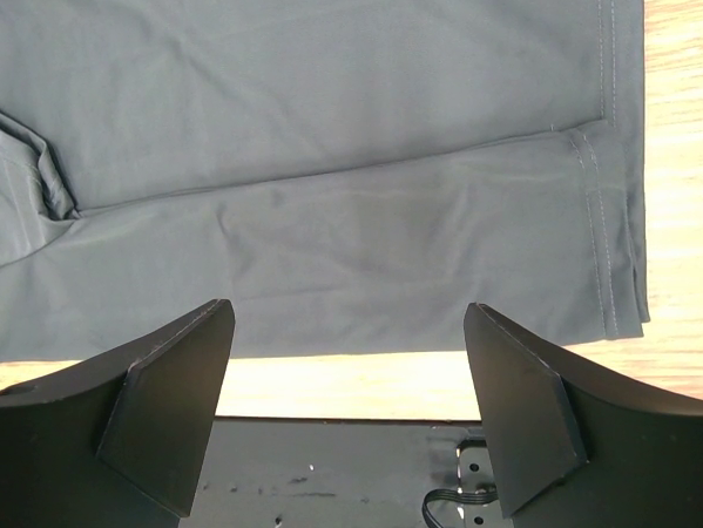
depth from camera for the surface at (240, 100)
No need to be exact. About 0.30 meters.
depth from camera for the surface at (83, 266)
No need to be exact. About 0.36 meters.
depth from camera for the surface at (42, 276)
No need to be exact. About 0.37 meters.
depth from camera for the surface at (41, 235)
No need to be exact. About 0.37 meters.
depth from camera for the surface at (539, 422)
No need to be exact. About 0.09 meters.
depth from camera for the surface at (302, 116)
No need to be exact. About 0.29 meters.
